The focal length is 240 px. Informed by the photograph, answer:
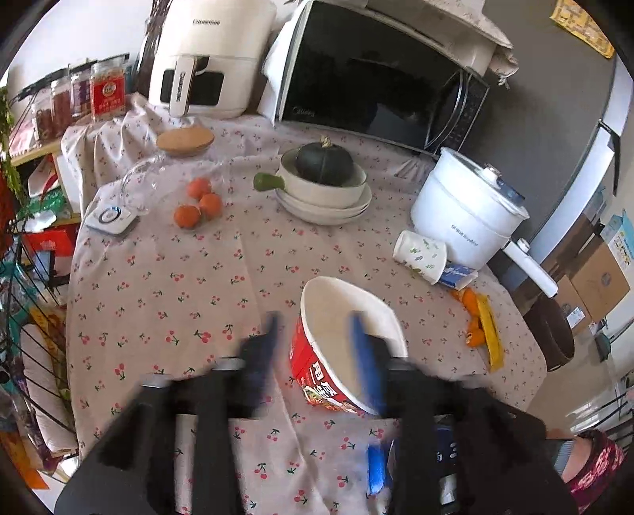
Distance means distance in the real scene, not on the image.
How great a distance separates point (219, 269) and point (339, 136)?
0.35 meters

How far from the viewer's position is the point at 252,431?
0.18 metres

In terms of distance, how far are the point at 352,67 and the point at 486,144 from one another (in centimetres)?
51.1

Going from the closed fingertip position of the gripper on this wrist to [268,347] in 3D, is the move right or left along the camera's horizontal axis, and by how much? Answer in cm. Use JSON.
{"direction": "left", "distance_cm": 2.0}

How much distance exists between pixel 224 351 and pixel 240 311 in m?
0.05

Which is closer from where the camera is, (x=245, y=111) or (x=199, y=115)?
(x=199, y=115)

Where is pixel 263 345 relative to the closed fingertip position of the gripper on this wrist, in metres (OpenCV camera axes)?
(-0.022, 0.001, -0.035)

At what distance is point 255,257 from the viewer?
12.60 inches

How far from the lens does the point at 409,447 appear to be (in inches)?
1.80

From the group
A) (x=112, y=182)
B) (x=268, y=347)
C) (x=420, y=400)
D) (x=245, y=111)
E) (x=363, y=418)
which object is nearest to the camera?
(x=420, y=400)

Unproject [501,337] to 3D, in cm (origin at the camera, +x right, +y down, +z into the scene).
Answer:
(33.6, 14.4, 33.5)

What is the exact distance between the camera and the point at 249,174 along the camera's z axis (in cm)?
43.5

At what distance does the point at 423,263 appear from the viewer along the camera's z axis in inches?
13.96

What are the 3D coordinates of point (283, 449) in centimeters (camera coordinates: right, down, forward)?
(-3.1, 17.7, 17.4)

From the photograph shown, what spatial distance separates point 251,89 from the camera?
1.333 ft

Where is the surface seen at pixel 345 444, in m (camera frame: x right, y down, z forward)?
(0.029, 0.184, 0.190)

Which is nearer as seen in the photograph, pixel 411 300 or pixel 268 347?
pixel 268 347

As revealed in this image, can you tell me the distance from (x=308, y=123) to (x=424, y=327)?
38.4 cm

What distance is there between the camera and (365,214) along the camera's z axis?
18.02 inches

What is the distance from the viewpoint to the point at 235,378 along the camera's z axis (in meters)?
0.07

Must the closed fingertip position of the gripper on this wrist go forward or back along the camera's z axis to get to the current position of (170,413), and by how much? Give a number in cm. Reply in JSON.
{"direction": "back", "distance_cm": 7.3}

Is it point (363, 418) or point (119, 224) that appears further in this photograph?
point (119, 224)

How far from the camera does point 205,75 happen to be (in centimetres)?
31.9

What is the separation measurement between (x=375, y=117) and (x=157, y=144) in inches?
15.26

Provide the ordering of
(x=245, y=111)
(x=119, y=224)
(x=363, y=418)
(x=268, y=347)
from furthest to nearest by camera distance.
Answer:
(x=245, y=111), (x=119, y=224), (x=363, y=418), (x=268, y=347)

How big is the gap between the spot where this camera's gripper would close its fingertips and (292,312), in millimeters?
157

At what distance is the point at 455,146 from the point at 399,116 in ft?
0.60
